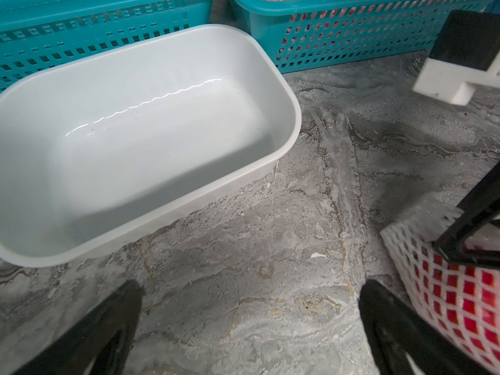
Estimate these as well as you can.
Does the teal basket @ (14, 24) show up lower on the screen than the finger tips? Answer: no
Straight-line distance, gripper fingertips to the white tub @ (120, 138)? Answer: approx. 0.223 m
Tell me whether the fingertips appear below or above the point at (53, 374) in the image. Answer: above
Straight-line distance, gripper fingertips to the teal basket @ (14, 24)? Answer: approx. 0.243 m
